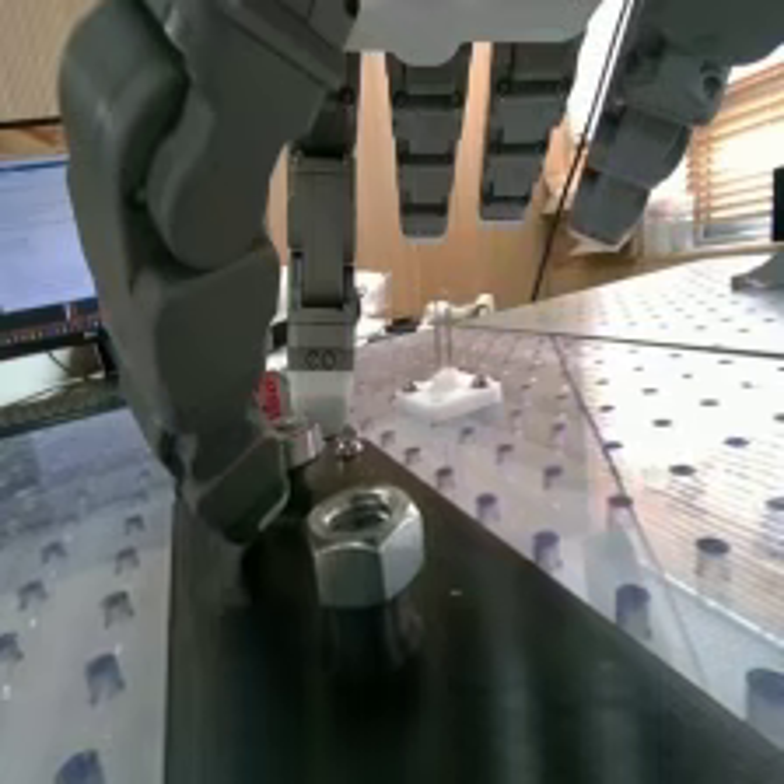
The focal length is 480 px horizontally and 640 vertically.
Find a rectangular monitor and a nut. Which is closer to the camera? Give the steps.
Rectangular monitor: at (47, 288), depth ~ 90.4 cm
Nut: at (365, 544), depth ~ 7.5 cm
Comparison: 7.5 < 90.4
Closer: nut
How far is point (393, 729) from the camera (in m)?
0.067
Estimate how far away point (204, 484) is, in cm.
9.2
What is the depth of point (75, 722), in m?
0.091
